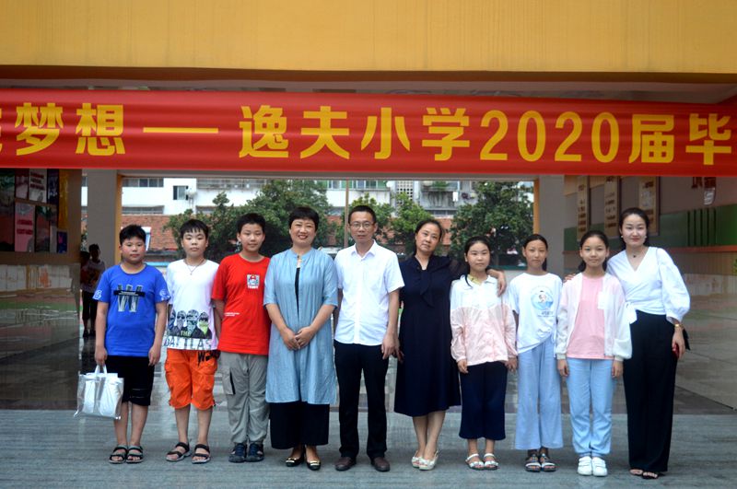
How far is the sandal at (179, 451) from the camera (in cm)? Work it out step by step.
Edge pixels: (188, 443), (170, 462)
Actual size ≈ 17.0 cm
Size in pixels = √((188 - 170)² + (462 - 443)²) = 26 px
Focal length ≈ 1040 px
Depth = focal length · actual size / size in pixels = 1040 · 17.0 / 26 = 680.0 cm
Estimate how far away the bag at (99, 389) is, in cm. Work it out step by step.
Edge pixels: (98, 366), (99, 417)
Actual size ≈ 32.7 cm
Size in pixels = √((99 - 98)² + (417 - 366)²) = 51 px
Depth = focal length · actual size / size in pixels = 1040 · 32.7 / 51 = 666.8 cm
